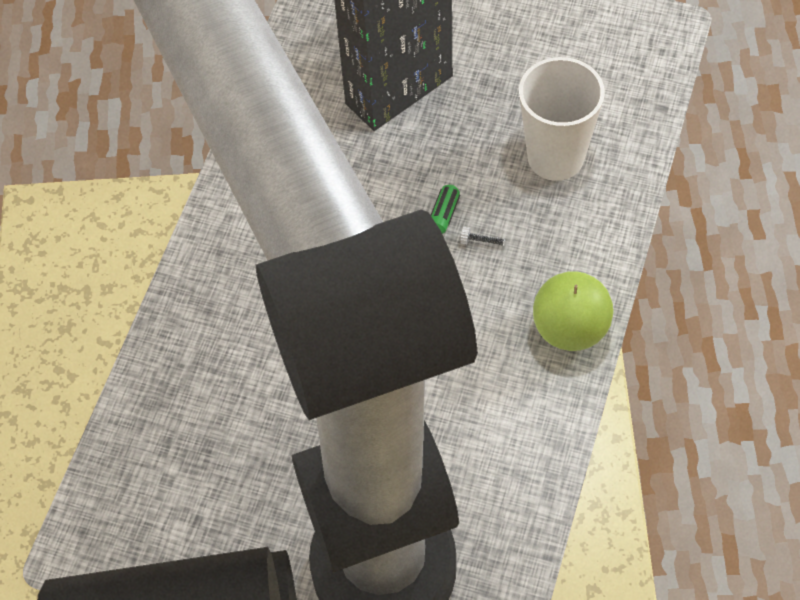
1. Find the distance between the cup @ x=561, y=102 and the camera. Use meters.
1.3 meters.
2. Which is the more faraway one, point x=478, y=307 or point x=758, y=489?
Point x=758, y=489.
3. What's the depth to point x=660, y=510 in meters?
1.8 meters.
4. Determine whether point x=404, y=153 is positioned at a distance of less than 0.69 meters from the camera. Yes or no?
No.
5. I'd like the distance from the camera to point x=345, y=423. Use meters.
0.9 meters.
